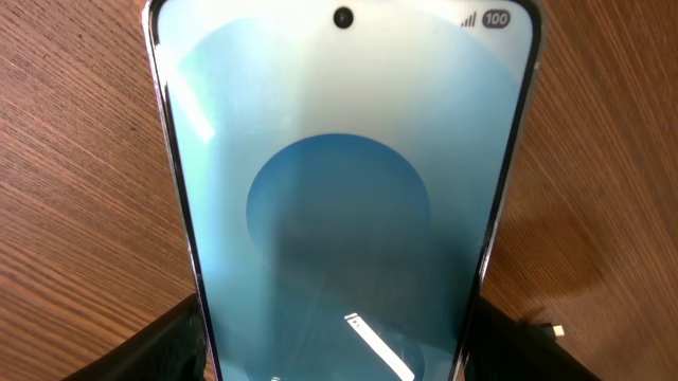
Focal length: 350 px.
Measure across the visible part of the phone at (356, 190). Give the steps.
True size ≈ 7.0 cm
Edge pixels: (177, 190), (502, 190)
Size in the image = 502 - 177 = 325 px
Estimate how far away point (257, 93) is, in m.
0.066
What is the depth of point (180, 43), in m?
0.062
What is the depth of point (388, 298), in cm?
8.5
